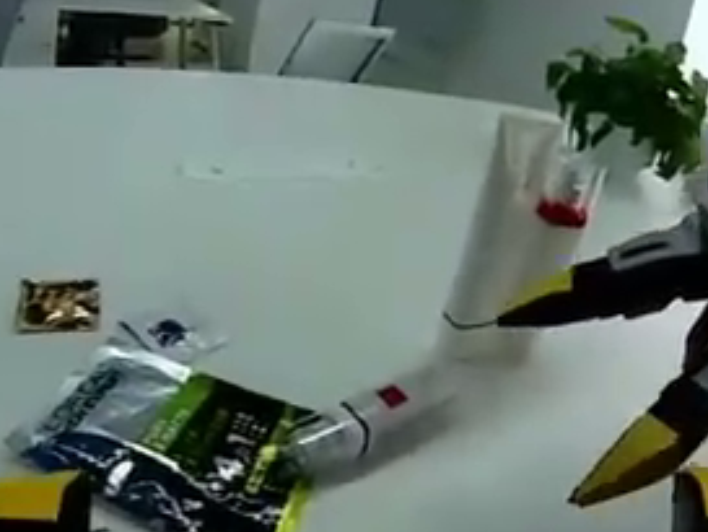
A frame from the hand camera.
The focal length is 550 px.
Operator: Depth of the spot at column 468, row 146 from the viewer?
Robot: 100.2 cm
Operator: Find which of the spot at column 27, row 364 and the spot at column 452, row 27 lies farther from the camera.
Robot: the spot at column 452, row 27
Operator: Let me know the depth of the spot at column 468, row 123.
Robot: 121.7 cm
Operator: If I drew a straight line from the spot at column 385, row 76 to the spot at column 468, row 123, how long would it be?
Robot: 291.4 cm
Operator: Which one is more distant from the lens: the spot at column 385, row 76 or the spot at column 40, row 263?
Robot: the spot at column 385, row 76
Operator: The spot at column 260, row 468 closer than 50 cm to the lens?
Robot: yes
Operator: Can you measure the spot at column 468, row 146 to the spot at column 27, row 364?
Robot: 86.5 cm
